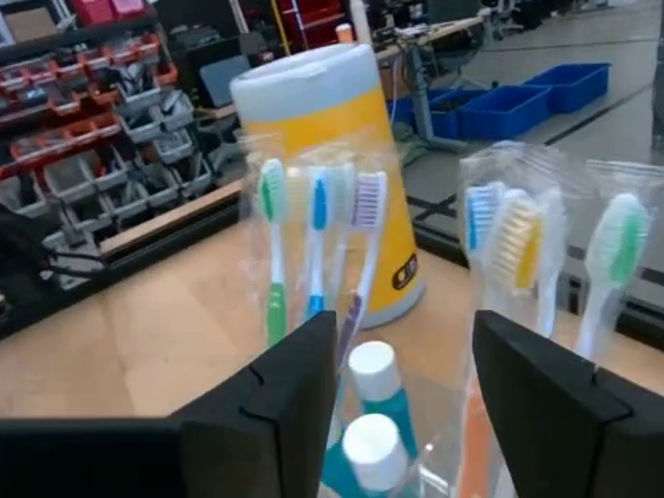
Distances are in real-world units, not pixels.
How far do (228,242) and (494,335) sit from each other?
0.55m

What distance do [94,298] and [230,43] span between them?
182.6 centimetres

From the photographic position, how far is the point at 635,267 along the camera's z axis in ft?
0.45

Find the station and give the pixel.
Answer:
[374, 414]

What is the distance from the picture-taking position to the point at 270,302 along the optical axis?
0.796 ft

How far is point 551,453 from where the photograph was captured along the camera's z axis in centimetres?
6.8

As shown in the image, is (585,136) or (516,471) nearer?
(516,471)

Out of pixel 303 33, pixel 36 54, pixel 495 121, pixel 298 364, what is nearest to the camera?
pixel 298 364

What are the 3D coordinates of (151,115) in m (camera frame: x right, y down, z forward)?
(-0.787, -0.585, 2.008)

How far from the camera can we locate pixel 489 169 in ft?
0.56

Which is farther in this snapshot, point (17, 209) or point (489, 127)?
point (489, 127)

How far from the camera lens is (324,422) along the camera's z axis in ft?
0.29

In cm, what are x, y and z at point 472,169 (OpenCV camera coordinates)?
(5.7, -3.2, 17.6)

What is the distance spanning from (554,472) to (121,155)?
221.0 cm

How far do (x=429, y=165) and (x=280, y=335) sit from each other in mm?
2713

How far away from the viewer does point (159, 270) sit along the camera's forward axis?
59.1 centimetres

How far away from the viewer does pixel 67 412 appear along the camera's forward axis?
39.5cm

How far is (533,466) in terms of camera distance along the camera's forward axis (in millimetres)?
75
